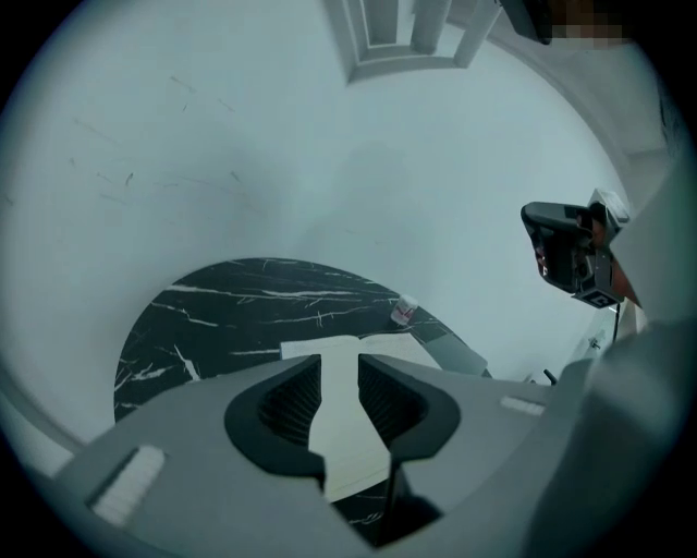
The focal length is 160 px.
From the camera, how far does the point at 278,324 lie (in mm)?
273

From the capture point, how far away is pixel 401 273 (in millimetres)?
696

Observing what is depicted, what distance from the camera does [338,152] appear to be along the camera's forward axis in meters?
0.615

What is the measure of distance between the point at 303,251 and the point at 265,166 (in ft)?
1.312

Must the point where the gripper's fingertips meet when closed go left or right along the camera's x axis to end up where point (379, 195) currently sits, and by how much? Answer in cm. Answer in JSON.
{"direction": "right", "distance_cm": 12.5}

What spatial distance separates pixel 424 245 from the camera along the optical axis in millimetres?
657

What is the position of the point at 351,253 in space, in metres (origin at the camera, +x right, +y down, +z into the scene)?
(0.015, -0.096, 0.715)

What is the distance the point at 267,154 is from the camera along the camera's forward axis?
0.382 meters

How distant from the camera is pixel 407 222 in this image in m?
0.647

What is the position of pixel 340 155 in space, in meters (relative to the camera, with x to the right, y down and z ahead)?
(-0.032, -0.519, 0.618)

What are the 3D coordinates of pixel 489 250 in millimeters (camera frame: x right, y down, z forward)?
(642, -114, 604)

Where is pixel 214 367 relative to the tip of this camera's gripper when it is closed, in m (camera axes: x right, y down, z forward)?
(-0.171, 0.060, 0.042)

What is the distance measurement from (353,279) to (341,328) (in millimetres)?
341

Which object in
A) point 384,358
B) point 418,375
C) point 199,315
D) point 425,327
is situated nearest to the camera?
point 418,375

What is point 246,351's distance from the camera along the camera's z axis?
0.196 metres

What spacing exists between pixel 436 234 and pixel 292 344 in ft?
2.206

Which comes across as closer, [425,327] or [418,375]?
[418,375]

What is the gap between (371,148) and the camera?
0.594m

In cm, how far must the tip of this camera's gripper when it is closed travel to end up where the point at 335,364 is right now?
15.1

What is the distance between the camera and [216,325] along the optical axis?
0.688ft

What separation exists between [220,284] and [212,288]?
0.022 m

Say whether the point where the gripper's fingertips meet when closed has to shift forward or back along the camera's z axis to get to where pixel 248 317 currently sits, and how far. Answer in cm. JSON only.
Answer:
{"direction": "forward", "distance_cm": 14.8}

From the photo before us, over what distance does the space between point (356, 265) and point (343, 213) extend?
23.5cm

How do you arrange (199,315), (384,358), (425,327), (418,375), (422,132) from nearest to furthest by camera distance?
(418,375), (384,358), (199,315), (425,327), (422,132)

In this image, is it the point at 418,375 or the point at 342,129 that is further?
the point at 342,129

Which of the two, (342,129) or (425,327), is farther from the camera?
(342,129)

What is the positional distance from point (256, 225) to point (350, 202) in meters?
0.386
